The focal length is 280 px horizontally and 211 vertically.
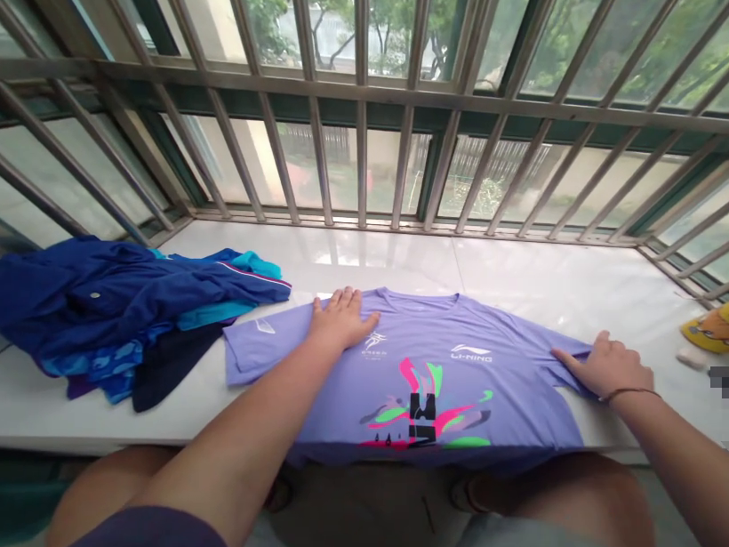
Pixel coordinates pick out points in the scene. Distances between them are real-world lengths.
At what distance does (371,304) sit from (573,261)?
0.751 metres

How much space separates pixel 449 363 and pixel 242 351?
1.232ft

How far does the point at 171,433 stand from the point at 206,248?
2.374ft

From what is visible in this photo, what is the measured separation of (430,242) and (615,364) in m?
0.651

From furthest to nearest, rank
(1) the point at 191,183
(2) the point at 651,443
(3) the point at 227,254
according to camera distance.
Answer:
(1) the point at 191,183 > (3) the point at 227,254 > (2) the point at 651,443

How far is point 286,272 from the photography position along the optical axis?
1113mm

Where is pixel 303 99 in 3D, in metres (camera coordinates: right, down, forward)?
(-0.121, -0.473, 0.597)

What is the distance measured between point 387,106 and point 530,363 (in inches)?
30.16

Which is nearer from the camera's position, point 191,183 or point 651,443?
point 651,443

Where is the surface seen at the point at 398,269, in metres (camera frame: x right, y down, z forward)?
(0.136, -0.018, 1.066)

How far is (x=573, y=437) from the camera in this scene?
0.379 meters

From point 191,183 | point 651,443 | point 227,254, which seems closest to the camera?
point 651,443

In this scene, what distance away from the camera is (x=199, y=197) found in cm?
90.7

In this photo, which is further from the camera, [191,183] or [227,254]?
[191,183]

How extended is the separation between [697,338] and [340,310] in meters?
0.765

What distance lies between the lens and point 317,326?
515mm

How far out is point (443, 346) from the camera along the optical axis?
0.517 m

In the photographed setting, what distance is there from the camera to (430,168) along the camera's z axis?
2.426ft

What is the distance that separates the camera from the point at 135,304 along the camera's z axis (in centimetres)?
48.5

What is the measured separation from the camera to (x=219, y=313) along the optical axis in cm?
57.5

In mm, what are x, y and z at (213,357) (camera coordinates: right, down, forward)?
(-256, 194, 514)

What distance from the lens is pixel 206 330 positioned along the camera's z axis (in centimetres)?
55.8
